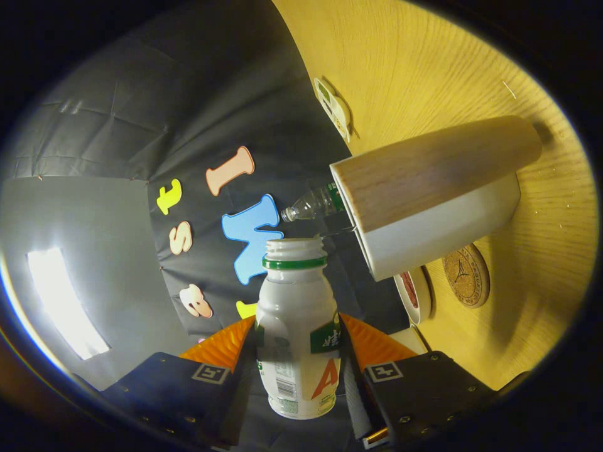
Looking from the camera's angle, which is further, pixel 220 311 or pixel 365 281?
pixel 220 311

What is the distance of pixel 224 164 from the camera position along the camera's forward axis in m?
0.914

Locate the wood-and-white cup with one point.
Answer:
(428, 194)

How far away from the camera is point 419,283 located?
271mm

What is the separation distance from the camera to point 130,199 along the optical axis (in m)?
1.208

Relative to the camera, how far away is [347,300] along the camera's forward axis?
2.363ft

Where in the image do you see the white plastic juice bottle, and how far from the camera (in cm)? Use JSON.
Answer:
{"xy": [298, 326], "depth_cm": 9.5}

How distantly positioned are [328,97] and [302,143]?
44.3cm

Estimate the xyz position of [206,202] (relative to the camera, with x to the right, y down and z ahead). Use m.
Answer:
(-0.477, -0.140, 0.961)

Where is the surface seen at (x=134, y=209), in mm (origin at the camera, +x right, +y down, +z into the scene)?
(-1272, -163, 1192)

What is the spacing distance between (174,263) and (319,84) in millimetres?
1239

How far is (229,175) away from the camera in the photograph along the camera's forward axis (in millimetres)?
909

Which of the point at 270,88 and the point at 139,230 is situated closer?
the point at 270,88

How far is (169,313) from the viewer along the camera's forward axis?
3.635 feet

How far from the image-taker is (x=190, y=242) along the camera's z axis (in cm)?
100.2

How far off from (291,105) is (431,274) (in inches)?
35.97

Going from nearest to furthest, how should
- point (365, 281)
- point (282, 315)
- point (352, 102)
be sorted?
1. point (282, 315)
2. point (352, 102)
3. point (365, 281)

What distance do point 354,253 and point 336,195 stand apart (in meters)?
0.425

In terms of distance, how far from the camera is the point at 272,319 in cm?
9.8
